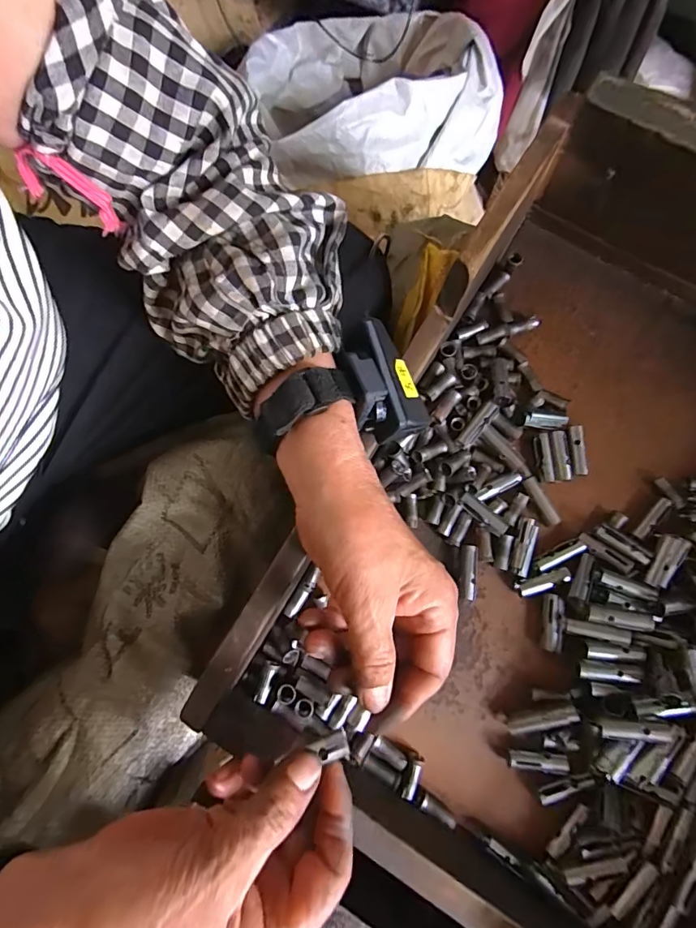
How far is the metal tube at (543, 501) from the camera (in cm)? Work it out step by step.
Opposite edges: (527, 478), (555, 526)
Actual span ~ 4.0 cm
Span in the image = sqrt((555 - 527)**2 + (526 - 478)**2) = 56 px
Focal length ~ 460 px
Depth = focal length * actual span / span in the image = 460 * 4.0 / 56 = 32.9 cm
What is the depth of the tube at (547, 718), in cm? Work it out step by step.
Opposite edges: (505, 726), (578, 713)
Actual span ~ 4.8 cm
Span in the image = sqrt((578 - 505)**2 + (726 - 713)**2) = 74 px
Depth = focal length * actual span / span in the image = 460 * 4.8 / 74 = 29.8 cm
